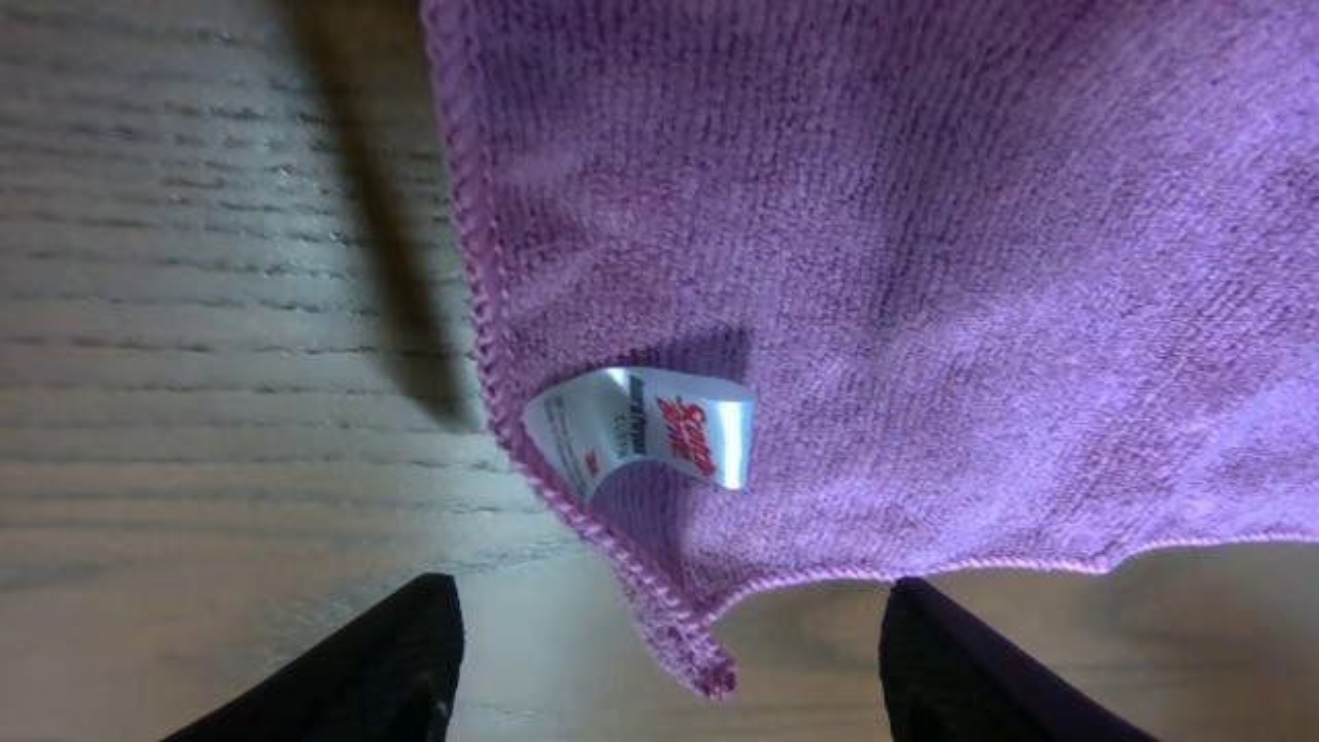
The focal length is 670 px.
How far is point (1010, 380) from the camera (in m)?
0.115
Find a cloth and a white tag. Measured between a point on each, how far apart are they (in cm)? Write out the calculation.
Cloth: pixel (932, 215), depth ≈ 9.3 cm
White tag: pixel (625, 415), depth ≈ 10.5 cm
Difference in the image plane ≈ 5.2 cm
Depth difference = 10.5 - 9.3 = 1.2 cm
Total distance = sqrt(difference in the image plane^2 + depth difference^2) = sqrt(5.2^2 + 1.2^2) = 5.3 cm
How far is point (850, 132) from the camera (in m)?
0.084
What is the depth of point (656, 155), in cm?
8.2
